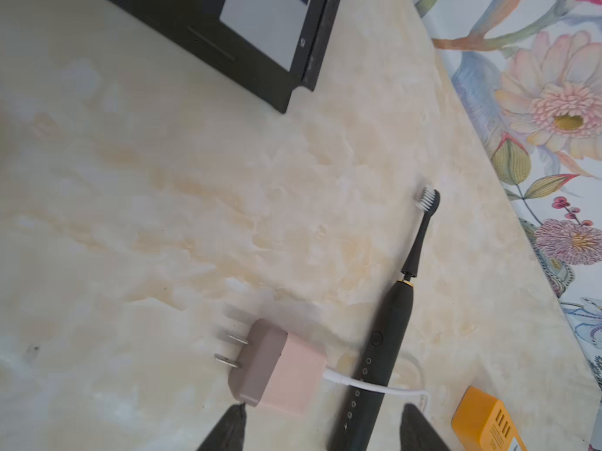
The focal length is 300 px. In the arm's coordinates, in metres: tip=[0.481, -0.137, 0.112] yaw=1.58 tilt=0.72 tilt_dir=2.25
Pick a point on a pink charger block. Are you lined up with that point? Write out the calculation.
Pink charger block: pixel (277, 378)
Spot straight below the gripper: (230, 339)
Offset right in the image ≈ 0.017 m
Offset up in the image ≈ -0.016 m
Image right, in the arm's axes = (cos(yaw), sin(yaw)) = (cos(1.58), sin(1.58)) = (-0.009, 1.000)
Image up, in the arm's axes = (-sin(yaw), cos(yaw)) = (-1.000, -0.009)
Move = offset right · image right + offset up · image up = 0.017 · (-0.009, 1.000) + (-0.016) · (-1.000, -0.009) = (0.016, 0.017) m
New position = tip + move = (0.481, -0.137) + (0.016, 0.017) = (0.497, -0.120) m
Distance to move = √(0.016² + 0.017²) = 0.023 m
Lined up (within 0.02 m)? 0.023 ≥ 0.02, so no
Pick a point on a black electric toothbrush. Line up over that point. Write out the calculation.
Black electric toothbrush: pixel (361, 405)
Spot straight below the gripper: (230, 339)
Offset right in the image ≈ 0.086 m
Offset up in the image ≈ -0.056 m
Image right, in the arm's axes = (cos(yaw), sin(yaw)) = (cos(1.58), sin(1.58)) = (-0.009, 1.000)
Image up, in the arm's axes = (-sin(yaw), cos(yaw)) = (-1.000, -0.009)
Move = offset right · image right + offset up · image up = 0.086 · (-0.009, 1.000) + (-0.056) · (-1.000, -0.009) = (0.055, 0.087) m
New position = tip + move = (0.481, -0.137) + (0.055, 0.087) = (0.536, -0.050) m
Distance to move = √(0.055² + 0.087²) = 0.103 m
Lined up before the move (within 0.02 m)? 0.103 ≥ 0.02, so no
